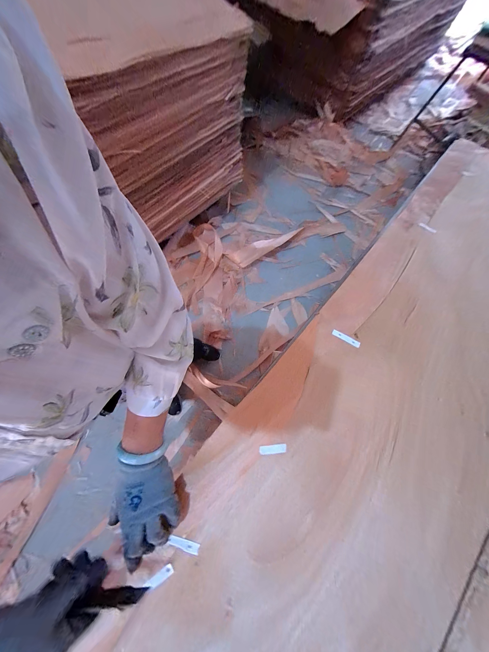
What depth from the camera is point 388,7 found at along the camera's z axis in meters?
1.410

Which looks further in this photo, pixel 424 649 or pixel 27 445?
pixel 424 649

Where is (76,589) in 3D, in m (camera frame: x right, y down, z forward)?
(-0.209, 0.328, 0.258)

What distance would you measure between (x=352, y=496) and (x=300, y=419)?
14.1 cm

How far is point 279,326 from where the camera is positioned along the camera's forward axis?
1.302 m

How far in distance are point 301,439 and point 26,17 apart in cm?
48.9

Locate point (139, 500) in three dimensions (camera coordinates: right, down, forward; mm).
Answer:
(-153, 253, 301)

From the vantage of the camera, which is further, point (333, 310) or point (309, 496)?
point (333, 310)

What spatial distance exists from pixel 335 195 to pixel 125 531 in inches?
88.49

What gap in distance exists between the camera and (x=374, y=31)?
1.512 meters

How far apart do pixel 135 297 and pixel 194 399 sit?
3.535 feet

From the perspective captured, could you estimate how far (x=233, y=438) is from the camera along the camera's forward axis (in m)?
0.375

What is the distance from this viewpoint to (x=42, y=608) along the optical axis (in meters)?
0.238

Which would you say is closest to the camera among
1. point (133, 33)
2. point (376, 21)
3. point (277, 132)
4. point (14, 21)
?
point (14, 21)

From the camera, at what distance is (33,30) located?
0.298 feet

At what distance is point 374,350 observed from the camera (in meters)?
0.454

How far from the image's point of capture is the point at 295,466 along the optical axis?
1.188 ft

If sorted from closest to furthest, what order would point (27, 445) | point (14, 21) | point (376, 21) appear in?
point (14, 21), point (27, 445), point (376, 21)

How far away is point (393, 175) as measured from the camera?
6.683 ft

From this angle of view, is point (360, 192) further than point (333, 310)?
Yes

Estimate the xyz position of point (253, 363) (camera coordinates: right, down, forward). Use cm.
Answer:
(5.3, 21.5, 119.8)

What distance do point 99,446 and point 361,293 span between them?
1314 mm

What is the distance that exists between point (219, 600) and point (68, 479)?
3.574 ft
